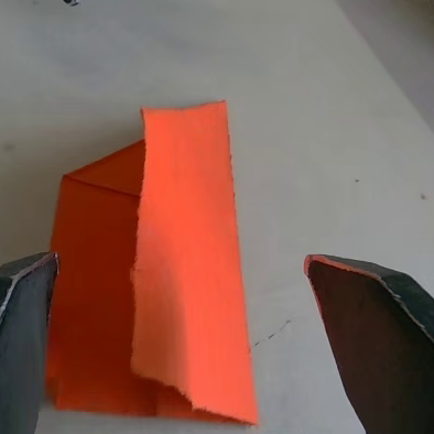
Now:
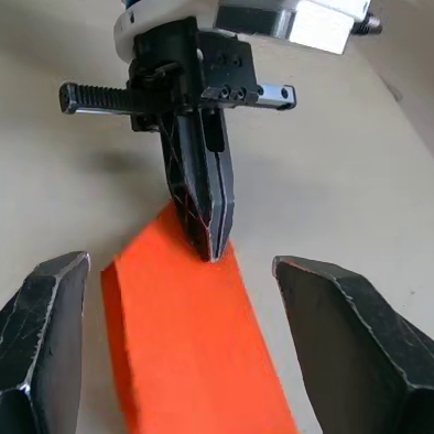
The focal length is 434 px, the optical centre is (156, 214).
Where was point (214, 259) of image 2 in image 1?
moved
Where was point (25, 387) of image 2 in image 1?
on the gripper
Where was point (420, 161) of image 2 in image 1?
[351, 43]
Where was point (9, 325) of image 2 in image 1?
on the gripper
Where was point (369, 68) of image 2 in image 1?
out of view
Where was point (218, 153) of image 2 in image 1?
moved
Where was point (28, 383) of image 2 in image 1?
on the gripper
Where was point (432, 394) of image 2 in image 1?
on the gripper
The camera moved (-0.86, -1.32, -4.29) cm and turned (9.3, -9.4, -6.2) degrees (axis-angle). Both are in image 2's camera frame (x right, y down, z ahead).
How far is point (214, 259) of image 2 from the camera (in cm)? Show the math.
Same point in image 1: it moved, so can't triangulate
Depth ≈ 20.3 cm
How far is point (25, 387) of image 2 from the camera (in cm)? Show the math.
Same point in image 1: it moves with the camera, so can't triangulate
Depth ≈ 5.9 cm
